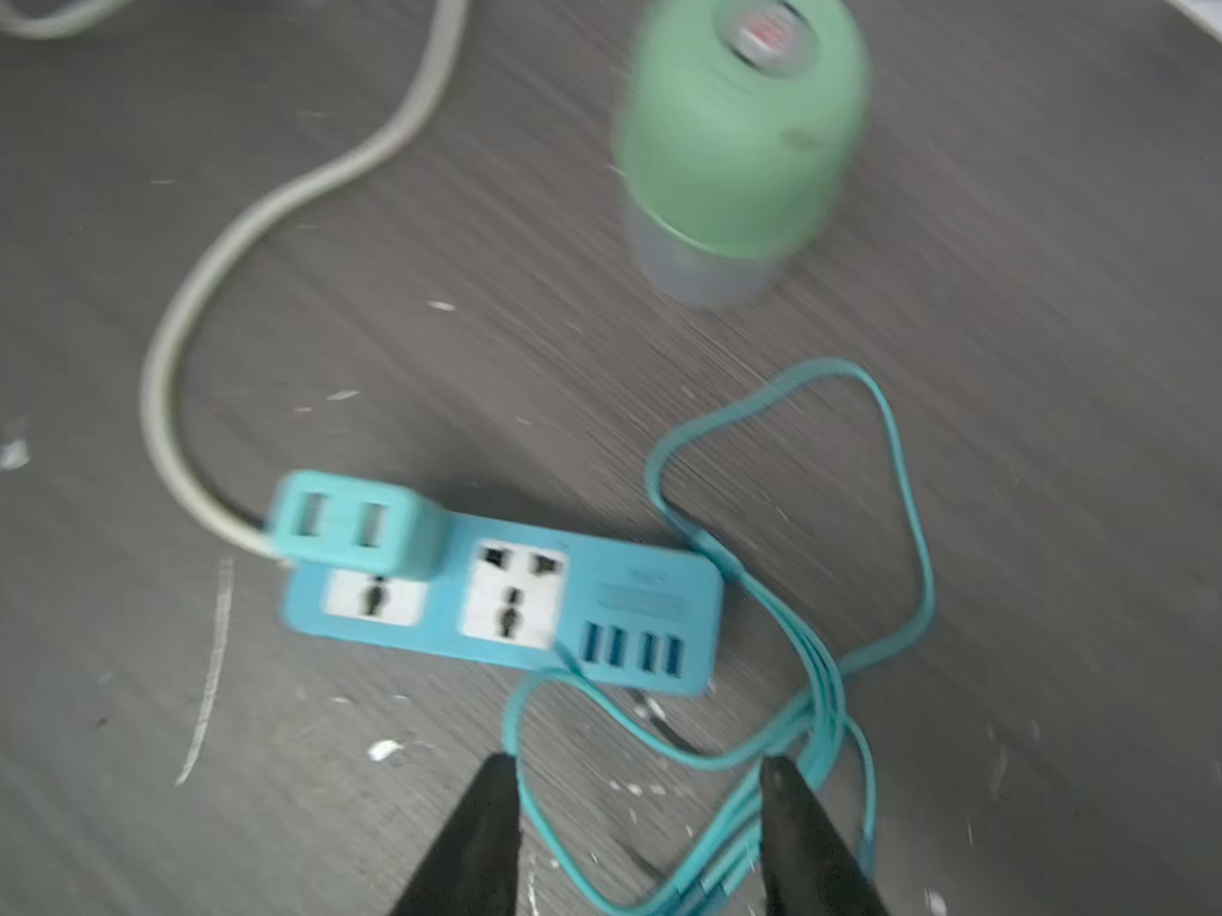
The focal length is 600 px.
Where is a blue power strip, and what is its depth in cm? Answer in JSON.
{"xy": [409, 575], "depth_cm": 19.6}
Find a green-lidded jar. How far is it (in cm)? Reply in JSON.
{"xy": [744, 111], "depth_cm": 19.0}
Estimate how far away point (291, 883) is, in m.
0.223
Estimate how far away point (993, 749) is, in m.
0.256
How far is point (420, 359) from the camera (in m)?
0.274
